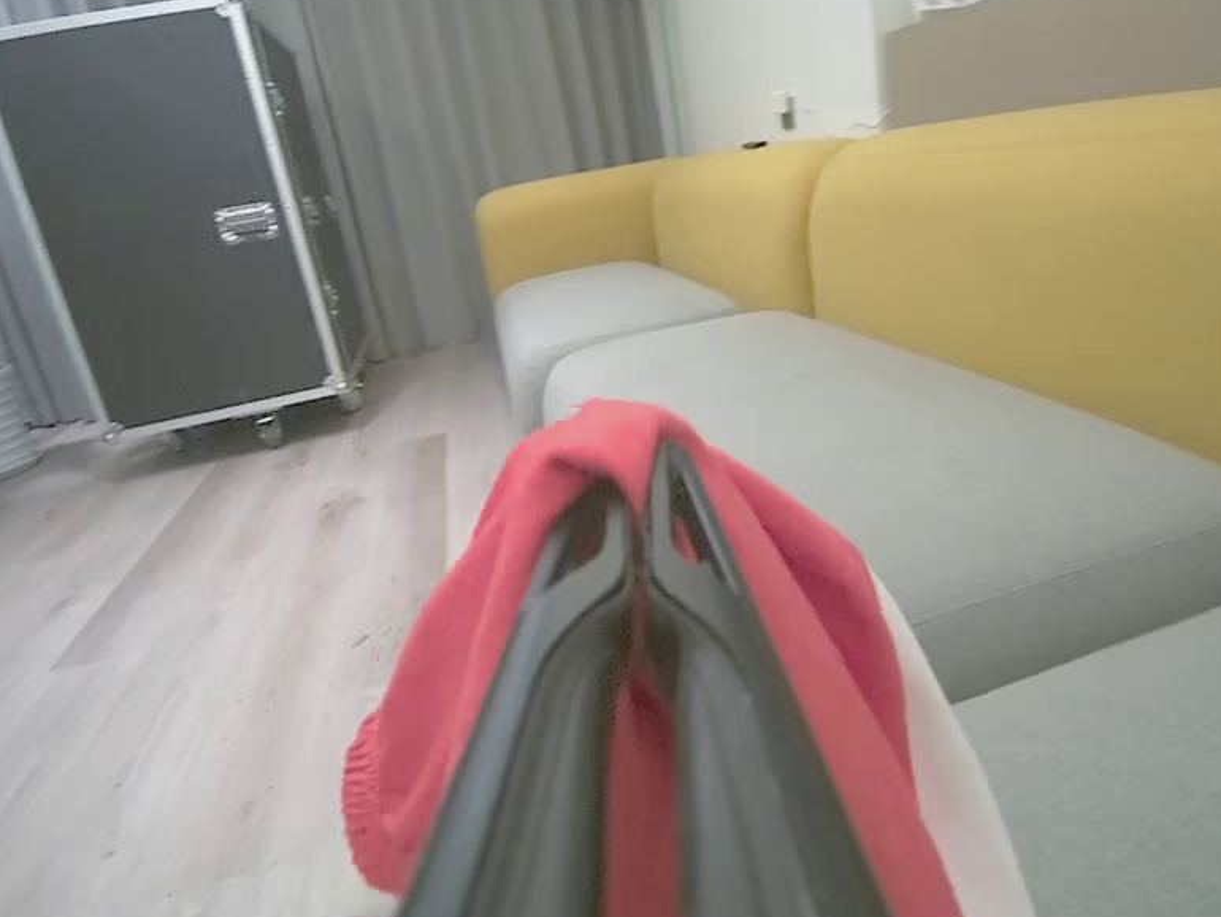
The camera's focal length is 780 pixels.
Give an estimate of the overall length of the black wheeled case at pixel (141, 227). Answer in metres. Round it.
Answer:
Approx. 1.15 metres
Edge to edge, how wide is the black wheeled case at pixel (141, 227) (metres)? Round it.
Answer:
Approx. 0.74 metres
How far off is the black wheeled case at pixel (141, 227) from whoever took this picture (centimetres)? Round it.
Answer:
Approx. 216 centimetres
